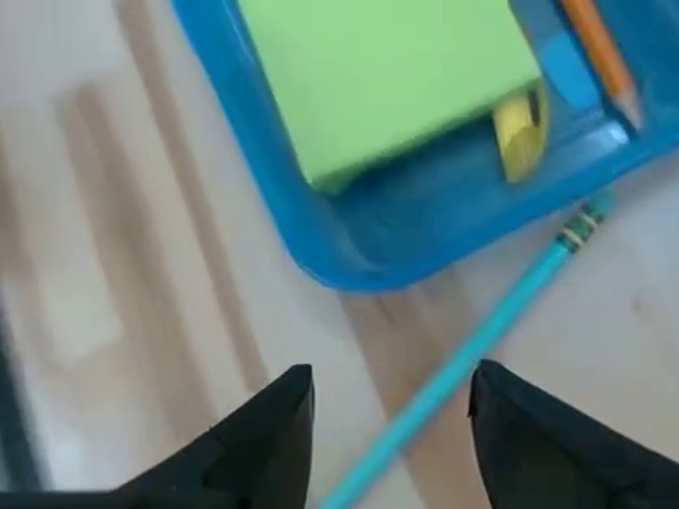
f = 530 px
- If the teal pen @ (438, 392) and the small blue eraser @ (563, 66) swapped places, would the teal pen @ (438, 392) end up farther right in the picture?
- yes
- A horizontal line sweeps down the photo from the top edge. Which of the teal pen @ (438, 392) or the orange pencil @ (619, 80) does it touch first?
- the orange pencil
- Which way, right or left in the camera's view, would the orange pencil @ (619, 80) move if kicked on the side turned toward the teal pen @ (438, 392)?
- right
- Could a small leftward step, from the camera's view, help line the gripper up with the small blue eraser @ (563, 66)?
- no
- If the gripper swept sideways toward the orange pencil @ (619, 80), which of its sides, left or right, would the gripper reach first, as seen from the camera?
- left
